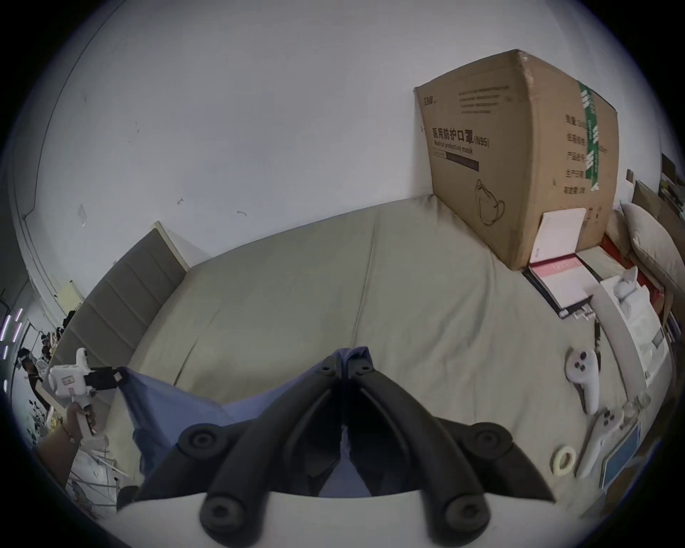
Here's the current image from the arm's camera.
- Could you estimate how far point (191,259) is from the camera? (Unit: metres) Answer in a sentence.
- The depth of point (191,259) is 1.066 m.
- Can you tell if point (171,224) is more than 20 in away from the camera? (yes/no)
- Yes.
